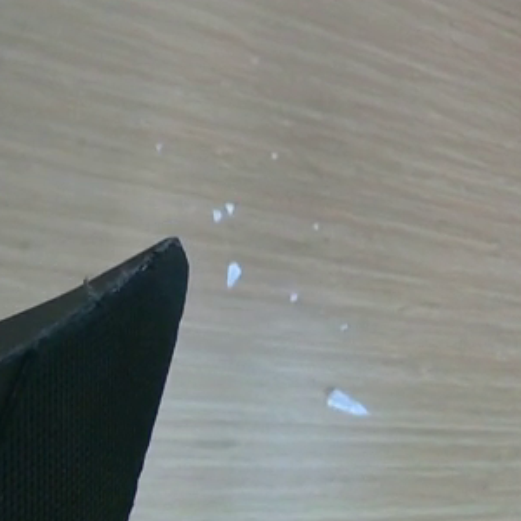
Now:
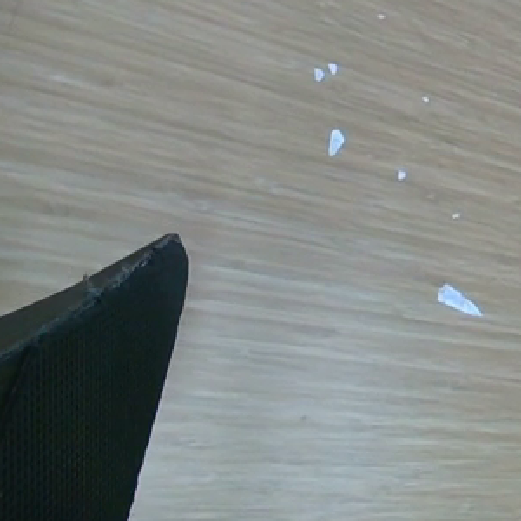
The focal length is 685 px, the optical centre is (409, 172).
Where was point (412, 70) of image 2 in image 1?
[303, 201]
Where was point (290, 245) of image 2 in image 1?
[192, 371]
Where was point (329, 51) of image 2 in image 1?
[226, 193]
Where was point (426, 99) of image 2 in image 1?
[316, 226]
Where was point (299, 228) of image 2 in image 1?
[200, 355]
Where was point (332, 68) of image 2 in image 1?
[229, 208]
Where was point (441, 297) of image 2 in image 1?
[331, 402]
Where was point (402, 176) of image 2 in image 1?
[294, 298]
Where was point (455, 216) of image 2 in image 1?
[344, 328]
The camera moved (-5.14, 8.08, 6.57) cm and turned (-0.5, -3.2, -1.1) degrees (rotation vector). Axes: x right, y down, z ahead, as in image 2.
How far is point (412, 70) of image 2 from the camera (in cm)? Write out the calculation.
In image 1: (303, 201)
Lens distortion: small
Corrected for the turn = (303, 201) rotated by (0.5, 3.2, 1.1) degrees = (341, 193)
Parallax in y = 193 - 70 = 123 px
Pixels from centre = 193 - 172 = 21 px
Depth = (focal length * move down - pixels from centre * move ahead) / parallax = (685 * 8.08 - 21 * 6.57) / 123 = (5534.8 - 137.97) / 123 = 5396.83 / 123 = 43.9 cm
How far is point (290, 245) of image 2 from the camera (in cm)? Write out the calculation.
In image 1: (192, 371)
Lens distortion: small
Corrected for the turn = (192, 371) rotated by (0.5, 3.2, 1.1) degrees = (230, 358)
Parallax in y = 358 - 245 = 113 px
Pixels from centre = 358 - 172 = 186 px
Depth = (focal length * move down - pixels from centre * move ahead) / parallax = (685 * 8.08 - 186 * 6.57) / 113 = (5534.8 - 1222.02) / 113 = 4312.78 / 113 = 38.2 cm
